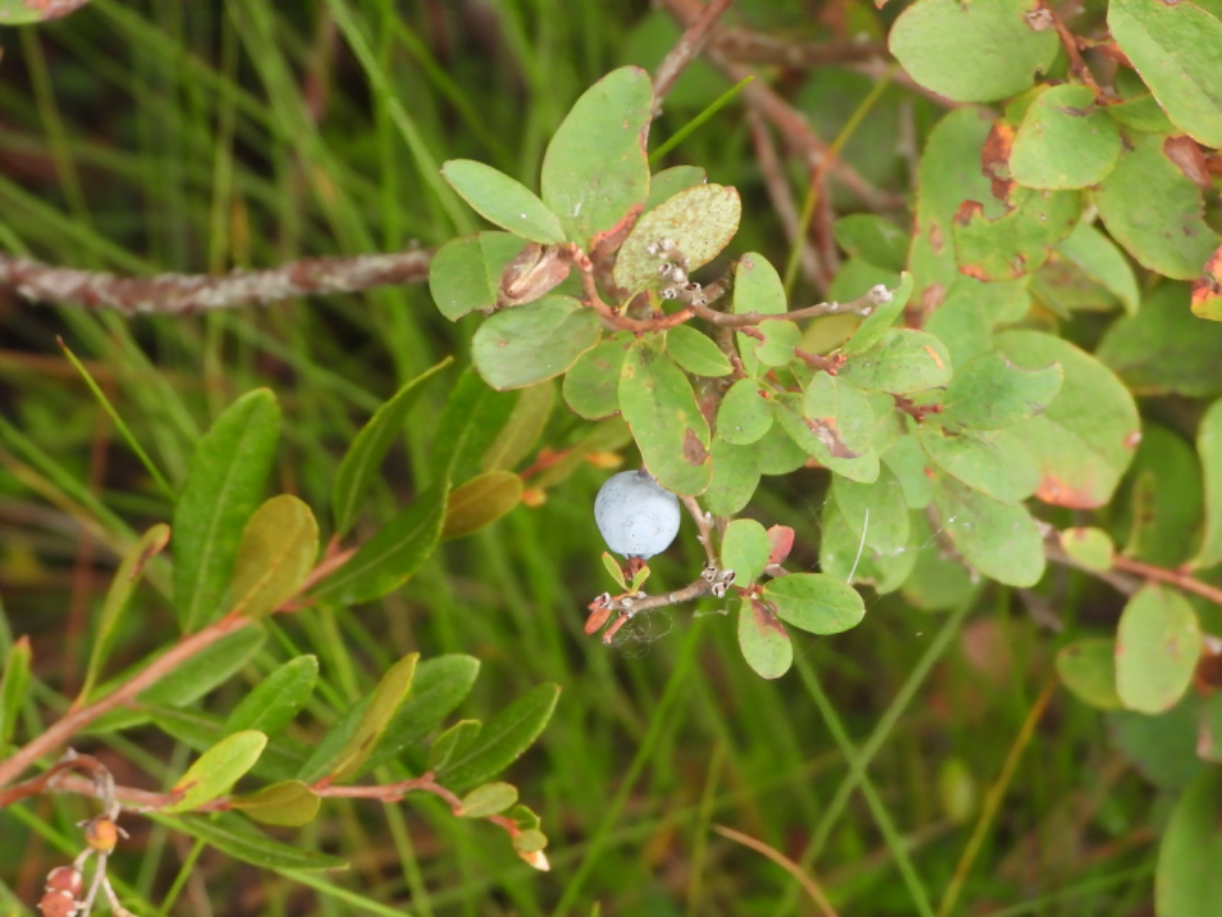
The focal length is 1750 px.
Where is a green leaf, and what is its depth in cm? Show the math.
Pixel: (220, 505)
Edge pixels: (184, 630), (260, 388)
Size in the image = sqrt((260 - 184)**2 + (630 - 388)**2) = 254 px
Physical size ~ 2.7 cm
Depth = focal length * physical size / size in the image = 1750 * 2.7 / 254 = 18.6 cm
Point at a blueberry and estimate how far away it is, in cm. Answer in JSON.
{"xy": [636, 514], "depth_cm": 15.9}
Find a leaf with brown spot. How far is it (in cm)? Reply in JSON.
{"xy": [764, 639], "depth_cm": 15.6}
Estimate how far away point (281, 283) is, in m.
0.20
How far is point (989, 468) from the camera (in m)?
0.17
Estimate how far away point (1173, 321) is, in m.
0.21
